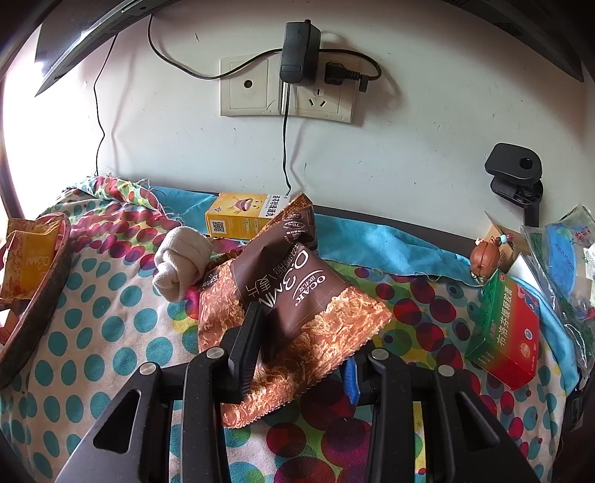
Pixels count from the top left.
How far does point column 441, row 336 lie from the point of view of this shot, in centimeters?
15.5 centimetres

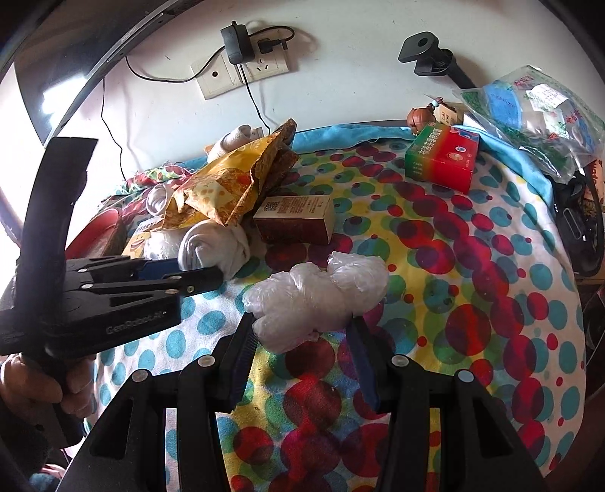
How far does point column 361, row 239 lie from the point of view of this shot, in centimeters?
18.0 centimetres

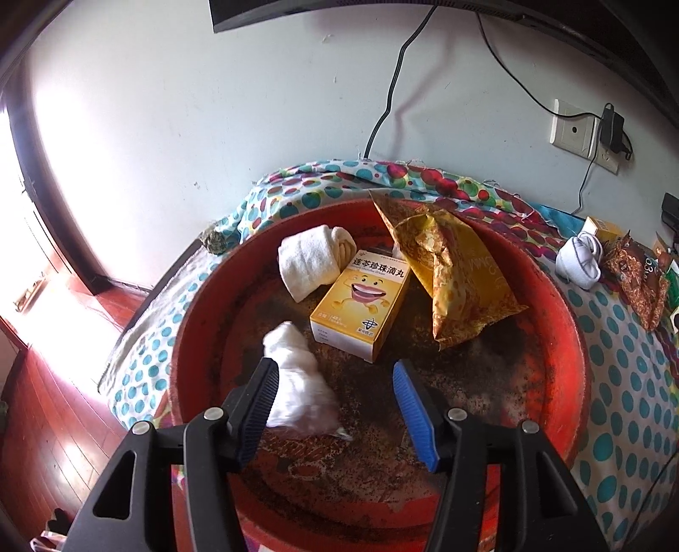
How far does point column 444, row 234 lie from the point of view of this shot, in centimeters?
17.9 centimetres

